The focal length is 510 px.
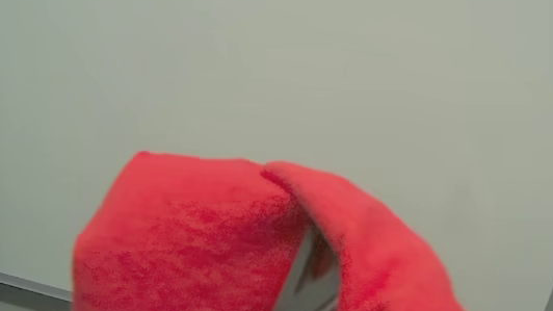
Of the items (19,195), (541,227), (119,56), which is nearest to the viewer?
(541,227)

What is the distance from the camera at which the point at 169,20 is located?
699 mm

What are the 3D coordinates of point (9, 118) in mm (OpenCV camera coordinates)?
(-401, -54, 822)

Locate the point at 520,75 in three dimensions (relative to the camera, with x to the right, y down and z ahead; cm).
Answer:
(29.2, -9.7, 58.9)

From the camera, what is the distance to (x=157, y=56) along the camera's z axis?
71.9 centimetres

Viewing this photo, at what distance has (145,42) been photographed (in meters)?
0.72

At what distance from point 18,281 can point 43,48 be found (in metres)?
0.42

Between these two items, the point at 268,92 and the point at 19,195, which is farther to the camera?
the point at 19,195

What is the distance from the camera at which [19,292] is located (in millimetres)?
954

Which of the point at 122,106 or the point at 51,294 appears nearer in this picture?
the point at 122,106

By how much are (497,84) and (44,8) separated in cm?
60.9

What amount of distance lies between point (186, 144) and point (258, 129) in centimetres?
11.0

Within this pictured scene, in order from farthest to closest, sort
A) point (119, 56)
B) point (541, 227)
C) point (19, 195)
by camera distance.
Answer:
point (19, 195) > point (119, 56) > point (541, 227)

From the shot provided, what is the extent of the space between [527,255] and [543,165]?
127mm

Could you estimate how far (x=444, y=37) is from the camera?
604mm

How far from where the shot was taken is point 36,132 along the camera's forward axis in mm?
815

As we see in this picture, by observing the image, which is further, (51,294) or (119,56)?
(51,294)

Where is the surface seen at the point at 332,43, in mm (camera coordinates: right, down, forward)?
(71, -139, 645)

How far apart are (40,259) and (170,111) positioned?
37.7 centimetres

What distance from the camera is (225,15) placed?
2.215 feet

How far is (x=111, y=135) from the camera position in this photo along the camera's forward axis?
0.78 m

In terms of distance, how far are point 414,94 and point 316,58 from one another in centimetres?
13.1

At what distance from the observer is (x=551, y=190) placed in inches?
24.13
